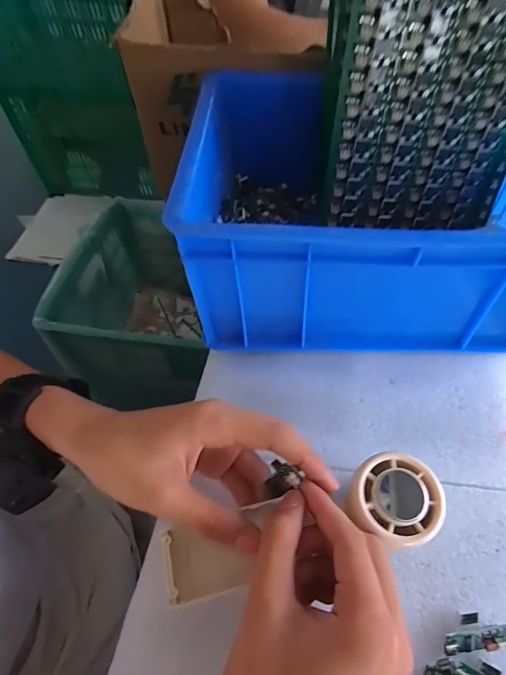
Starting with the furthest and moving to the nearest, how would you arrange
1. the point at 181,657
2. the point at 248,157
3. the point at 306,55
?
the point at 248,157 > the point at 306,55 > the point at 181,657

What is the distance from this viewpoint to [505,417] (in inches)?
11.25

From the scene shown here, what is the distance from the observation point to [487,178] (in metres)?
0.368

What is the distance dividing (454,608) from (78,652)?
328mm

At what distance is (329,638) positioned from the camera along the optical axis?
140 mm

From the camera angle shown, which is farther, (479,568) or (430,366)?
(430,366)

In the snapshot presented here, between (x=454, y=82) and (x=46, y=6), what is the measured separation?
174.2 centimetres

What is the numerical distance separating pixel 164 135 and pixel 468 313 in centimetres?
39.3

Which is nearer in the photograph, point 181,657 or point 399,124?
point 181,657

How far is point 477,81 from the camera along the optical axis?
32.2 centimetres

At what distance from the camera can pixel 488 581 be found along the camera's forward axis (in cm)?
21.2

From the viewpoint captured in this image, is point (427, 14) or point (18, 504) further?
point (427, 14)

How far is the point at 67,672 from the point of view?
1.033 ft

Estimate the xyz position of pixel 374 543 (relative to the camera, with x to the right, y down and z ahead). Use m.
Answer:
(0.065, 0.111, 0.182)

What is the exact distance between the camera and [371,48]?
31.1 cm

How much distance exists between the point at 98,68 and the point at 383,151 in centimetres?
166.6

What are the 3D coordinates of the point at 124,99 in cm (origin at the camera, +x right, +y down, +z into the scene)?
(-48.6, -90.8, 172.6)

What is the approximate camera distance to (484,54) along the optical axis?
12.28 inches

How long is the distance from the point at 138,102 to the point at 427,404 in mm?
440

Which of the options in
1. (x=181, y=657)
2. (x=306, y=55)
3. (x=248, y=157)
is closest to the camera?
(x=181, y=657)

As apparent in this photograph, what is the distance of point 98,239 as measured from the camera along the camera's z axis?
3.629ft

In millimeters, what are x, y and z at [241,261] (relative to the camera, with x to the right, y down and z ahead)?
(-5, -48, 276)

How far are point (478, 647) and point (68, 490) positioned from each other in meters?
0.398
